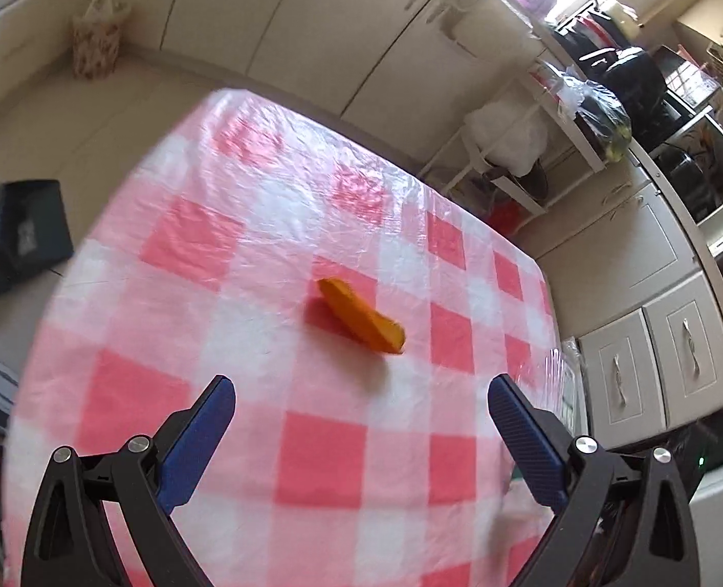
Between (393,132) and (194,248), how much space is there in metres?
0.982

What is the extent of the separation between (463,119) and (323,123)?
47.8cm

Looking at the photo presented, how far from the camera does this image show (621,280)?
2.131 feet

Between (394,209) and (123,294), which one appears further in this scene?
(394,209)

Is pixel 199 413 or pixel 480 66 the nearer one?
pixel 199 413

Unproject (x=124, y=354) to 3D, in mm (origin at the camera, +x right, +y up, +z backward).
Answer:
(-122, -32, -126)

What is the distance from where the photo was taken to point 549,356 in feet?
1.139

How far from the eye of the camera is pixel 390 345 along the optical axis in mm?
202

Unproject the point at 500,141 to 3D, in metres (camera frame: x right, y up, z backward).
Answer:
(0.374, 0.406, -0.715)

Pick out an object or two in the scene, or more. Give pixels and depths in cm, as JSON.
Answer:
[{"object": "orange peel", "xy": [363, 322], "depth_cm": 20.0}]

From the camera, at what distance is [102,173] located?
1.730ft

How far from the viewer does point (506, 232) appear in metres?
1.023

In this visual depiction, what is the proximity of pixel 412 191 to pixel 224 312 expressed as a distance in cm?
23.9

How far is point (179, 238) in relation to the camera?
0.169 metres

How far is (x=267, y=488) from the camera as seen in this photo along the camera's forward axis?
13.9 cm

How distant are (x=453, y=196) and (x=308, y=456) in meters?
0.999

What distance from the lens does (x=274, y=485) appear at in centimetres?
14.1

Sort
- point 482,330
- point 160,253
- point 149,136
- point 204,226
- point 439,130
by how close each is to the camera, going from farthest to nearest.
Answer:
point 439,130, point 149,136, point 482,330, point 204,226, point 160,253
